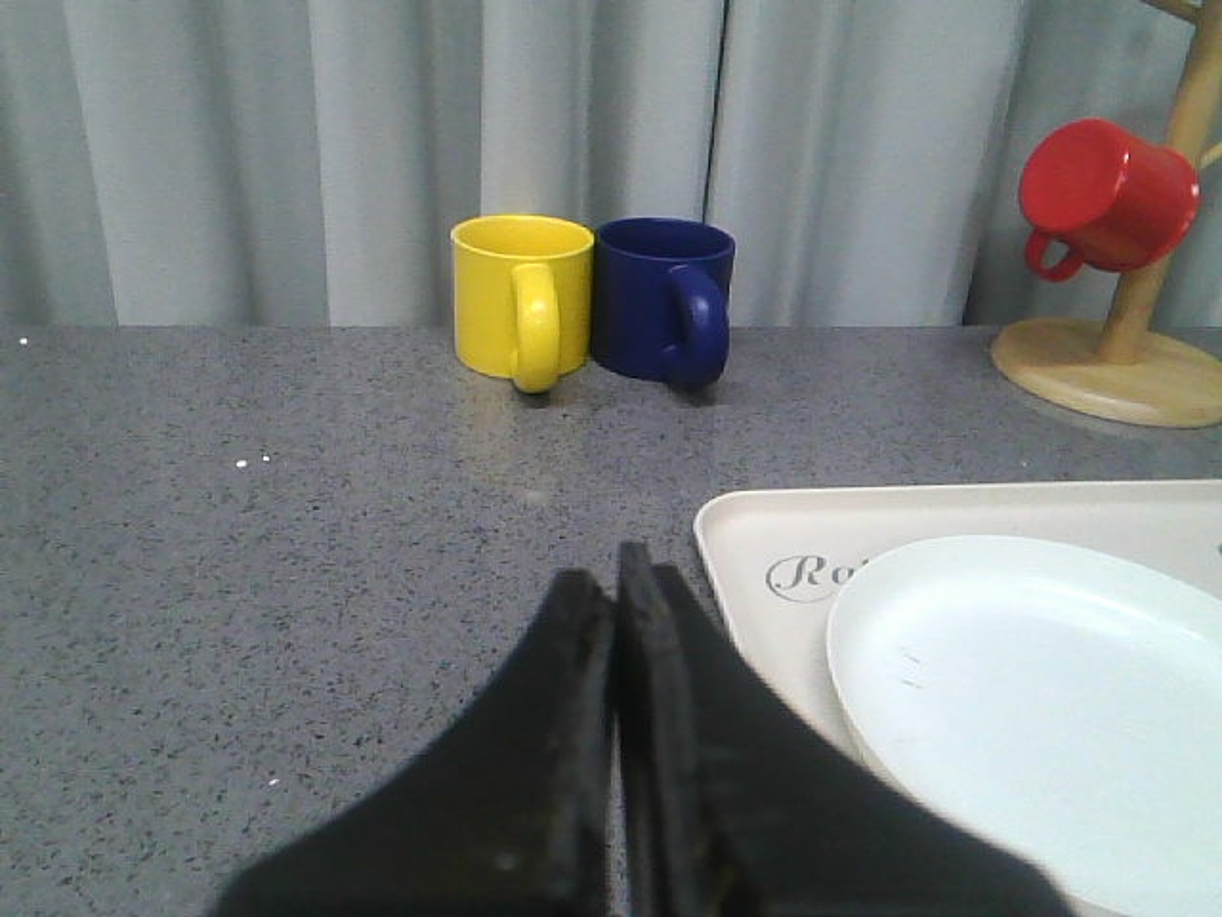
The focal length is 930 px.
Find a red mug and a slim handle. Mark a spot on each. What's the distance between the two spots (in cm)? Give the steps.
Red mug: pixel (1114, 195), depth ≈ 50.0 cm
Slim handle: pixel (537, 358), depth ≈ 52.8 cm
Gap across the image ≈ 31.9 cm
Depth gap = 52.8 - 50.0 = 2.8 cm
Straight-line distance = sqrt(gap across the image^2 + depth gap^2) = sqrt(31.9^2 + 2.8^2) = 32.0 cm
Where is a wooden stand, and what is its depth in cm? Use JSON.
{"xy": [1114, 371], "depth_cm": 60.5}
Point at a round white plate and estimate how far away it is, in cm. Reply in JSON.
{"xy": [1028, 682], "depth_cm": 35.9}
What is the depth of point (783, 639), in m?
0.378
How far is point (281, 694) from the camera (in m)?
0.340
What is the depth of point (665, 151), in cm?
61.5
